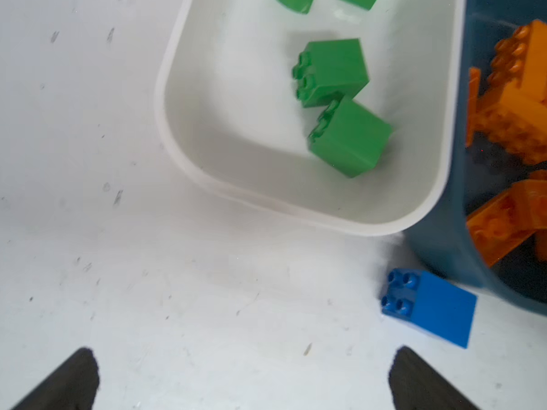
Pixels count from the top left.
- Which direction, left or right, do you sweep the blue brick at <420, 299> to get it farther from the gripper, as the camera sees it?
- right
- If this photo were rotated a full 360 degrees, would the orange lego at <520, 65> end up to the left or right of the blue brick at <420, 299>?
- right
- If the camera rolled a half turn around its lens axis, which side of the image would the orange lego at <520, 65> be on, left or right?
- left
